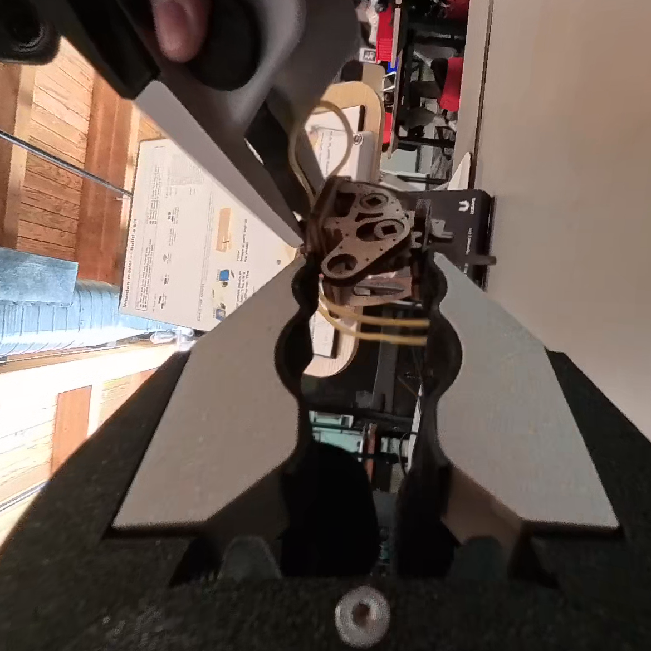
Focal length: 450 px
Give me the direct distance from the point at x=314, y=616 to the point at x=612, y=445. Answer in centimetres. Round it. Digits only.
5
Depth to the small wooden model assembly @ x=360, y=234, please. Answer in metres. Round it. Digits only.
0.13
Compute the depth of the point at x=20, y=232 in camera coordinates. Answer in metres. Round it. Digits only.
3.63
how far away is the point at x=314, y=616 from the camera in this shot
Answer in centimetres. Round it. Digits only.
5
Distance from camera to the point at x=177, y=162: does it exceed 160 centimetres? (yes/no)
no
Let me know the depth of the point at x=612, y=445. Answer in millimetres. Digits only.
71
